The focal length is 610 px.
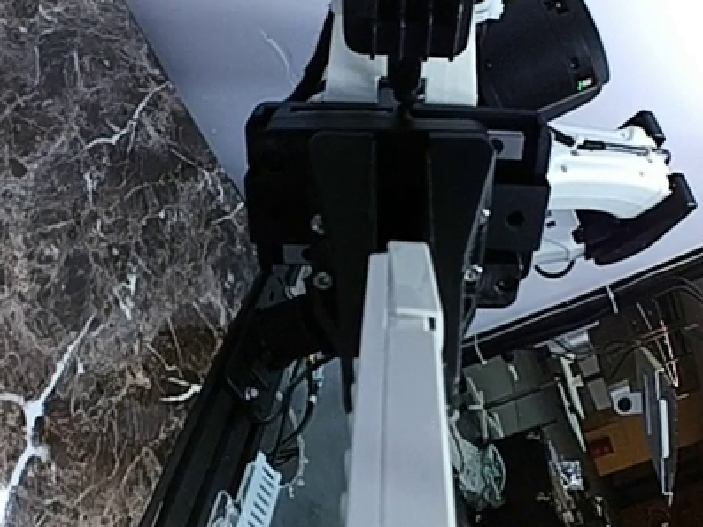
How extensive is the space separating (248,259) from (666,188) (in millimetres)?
446

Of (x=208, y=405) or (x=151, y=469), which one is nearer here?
(x=151, y=469)

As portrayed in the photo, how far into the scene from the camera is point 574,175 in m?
0.384

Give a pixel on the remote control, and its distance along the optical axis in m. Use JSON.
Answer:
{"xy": [406, 476], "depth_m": 0.084}

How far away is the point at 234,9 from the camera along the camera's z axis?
0.670 metres

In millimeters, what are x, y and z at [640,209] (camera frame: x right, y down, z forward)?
(231, -43, 447)

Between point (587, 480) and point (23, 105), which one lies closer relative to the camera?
point (23, 105)

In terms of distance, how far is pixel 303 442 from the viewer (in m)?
0.627

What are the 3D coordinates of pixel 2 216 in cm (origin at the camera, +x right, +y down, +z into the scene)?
(-24.3, -3.1, 37.6)

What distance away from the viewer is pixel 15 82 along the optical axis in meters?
0.423

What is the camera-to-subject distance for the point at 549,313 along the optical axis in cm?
82.4

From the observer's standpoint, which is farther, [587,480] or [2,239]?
[587,480]

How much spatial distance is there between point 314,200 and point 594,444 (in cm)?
471.9

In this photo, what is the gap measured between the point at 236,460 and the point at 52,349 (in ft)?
0.677

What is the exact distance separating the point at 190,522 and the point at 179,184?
1.085ft

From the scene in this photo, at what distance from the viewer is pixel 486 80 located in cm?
24.5

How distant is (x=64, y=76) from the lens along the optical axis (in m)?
0.483

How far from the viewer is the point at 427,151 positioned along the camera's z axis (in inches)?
6.92
